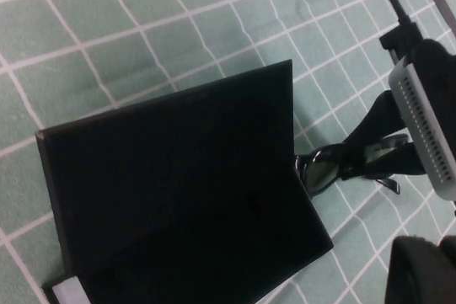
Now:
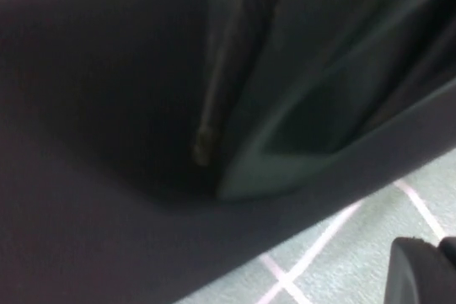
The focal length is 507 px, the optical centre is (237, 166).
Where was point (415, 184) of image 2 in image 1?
out of view
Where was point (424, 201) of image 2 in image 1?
out of view
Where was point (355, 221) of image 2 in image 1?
out of view
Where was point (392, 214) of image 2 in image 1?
out of view
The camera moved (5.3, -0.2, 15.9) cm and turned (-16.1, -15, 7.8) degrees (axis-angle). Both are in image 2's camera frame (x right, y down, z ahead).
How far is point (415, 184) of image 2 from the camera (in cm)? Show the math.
In image 1: out of view, so can't triangulate
Estimated depth ≈ 14.0 cm
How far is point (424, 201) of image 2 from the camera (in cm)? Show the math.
In image 1: out of view, so can't triangulate
Estimated depth ≈ 14.0 cm
